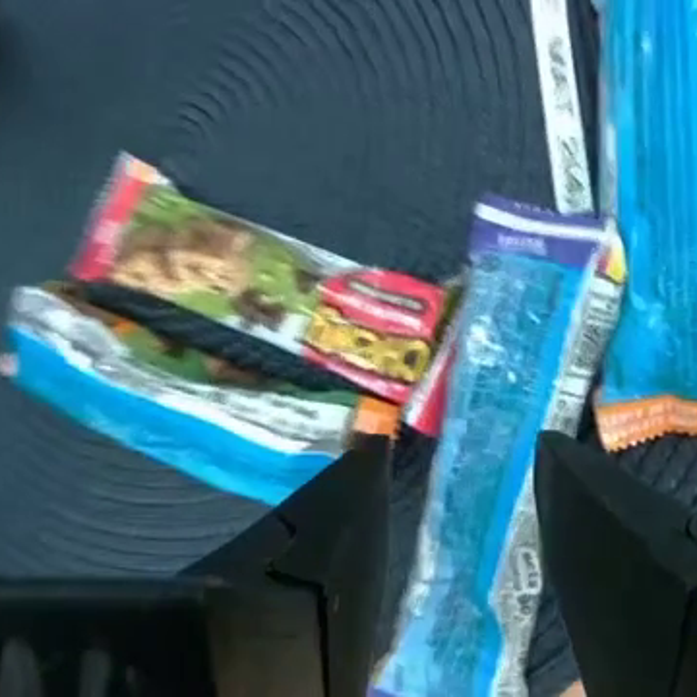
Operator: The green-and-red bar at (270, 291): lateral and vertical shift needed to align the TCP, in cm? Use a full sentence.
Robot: The gripper is lined up with the green-and-red bar at (270, 291) once it moves 4.8 centimeters to the left and 1.3 centimeters up.
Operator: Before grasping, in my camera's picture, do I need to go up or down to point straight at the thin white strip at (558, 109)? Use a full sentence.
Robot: Aiming the end effector at the thin white strip at (558, 109) requires, in the camera image, a move up.
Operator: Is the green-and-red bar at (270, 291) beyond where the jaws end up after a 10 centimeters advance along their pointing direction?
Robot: no
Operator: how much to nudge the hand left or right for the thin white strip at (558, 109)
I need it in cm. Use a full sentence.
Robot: The lateral move that lines the hand up with the thin white strip at (558, 109) is 3.2 centimeters to the right.
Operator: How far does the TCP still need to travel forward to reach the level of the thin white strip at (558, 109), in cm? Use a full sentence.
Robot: The approach depth from the fingertips to the thin white strip at (558, 109) is about 9.3 centimeters.
